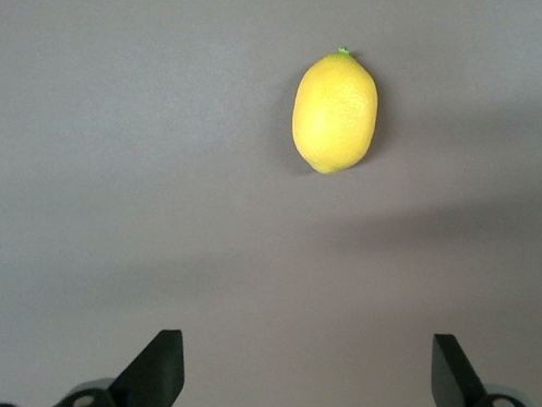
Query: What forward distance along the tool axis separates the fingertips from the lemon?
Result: 13.5 cm
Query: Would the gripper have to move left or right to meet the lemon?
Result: right
